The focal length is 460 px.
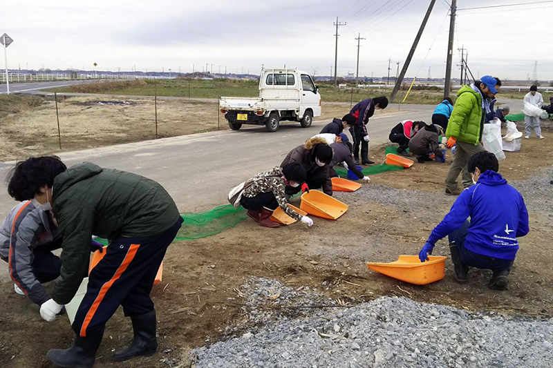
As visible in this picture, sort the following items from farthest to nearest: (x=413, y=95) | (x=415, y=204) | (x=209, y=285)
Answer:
1. (x=413, y=95)
2. (x=415, y=204)
3. (x=209, y=285)

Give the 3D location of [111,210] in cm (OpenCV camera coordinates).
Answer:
(-90, 15, 252)

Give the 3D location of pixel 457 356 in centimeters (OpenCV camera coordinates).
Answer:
(104, 99, 265)

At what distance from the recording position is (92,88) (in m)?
41.4

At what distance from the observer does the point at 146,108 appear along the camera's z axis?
2394 cm

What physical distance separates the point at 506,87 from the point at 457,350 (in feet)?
218

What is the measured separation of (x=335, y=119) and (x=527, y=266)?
16.7ft

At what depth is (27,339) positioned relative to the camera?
313 centimetres

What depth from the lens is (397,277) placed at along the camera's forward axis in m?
4.03

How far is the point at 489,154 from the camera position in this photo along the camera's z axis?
13.8ft

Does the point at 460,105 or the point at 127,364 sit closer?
the point at 127,364

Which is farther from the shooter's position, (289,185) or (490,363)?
(289,185)

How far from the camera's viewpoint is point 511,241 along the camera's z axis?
12.4 feet

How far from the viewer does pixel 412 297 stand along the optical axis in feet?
12.3

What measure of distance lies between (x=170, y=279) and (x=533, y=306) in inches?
118

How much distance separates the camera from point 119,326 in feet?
10.7

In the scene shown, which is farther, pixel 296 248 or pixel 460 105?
pixel 460 105

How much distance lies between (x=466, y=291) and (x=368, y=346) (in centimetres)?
164

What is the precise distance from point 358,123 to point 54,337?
7091mm

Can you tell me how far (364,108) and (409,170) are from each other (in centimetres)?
158

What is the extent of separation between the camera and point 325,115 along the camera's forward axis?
22.9 metres

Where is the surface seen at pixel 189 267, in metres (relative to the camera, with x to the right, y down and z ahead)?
(-0.81, 0.78, 4.30)

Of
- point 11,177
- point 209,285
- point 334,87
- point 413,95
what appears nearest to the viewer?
point 11,177
